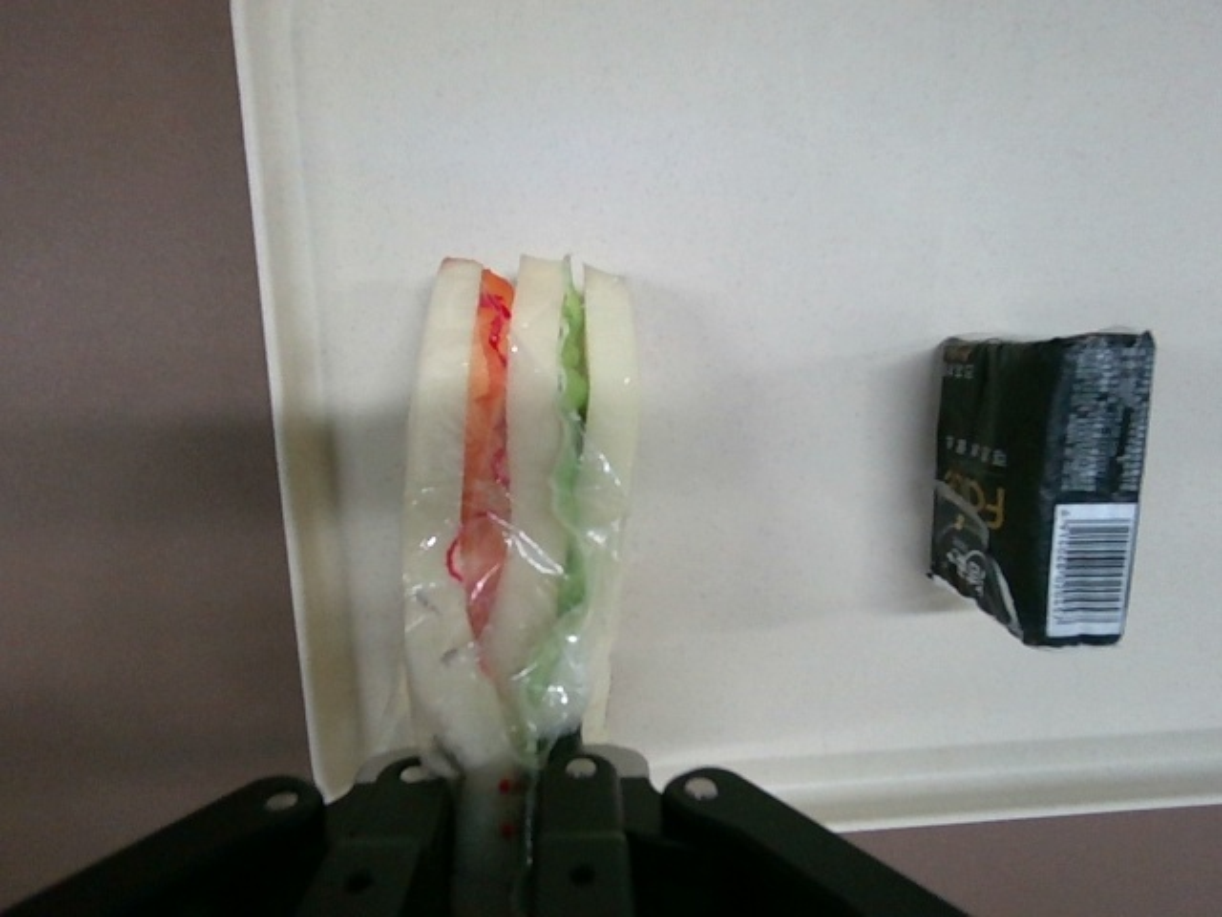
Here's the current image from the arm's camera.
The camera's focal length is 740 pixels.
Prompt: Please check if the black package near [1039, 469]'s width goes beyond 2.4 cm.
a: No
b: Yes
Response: b

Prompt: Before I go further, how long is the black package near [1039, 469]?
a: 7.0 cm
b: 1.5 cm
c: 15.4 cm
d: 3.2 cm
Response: a

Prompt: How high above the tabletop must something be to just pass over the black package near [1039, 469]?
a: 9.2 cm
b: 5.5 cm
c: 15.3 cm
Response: b

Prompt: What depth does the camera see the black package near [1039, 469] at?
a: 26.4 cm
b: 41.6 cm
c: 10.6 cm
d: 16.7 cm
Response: d

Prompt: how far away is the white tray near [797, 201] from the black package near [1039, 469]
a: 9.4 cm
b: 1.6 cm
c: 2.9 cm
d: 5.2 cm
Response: a

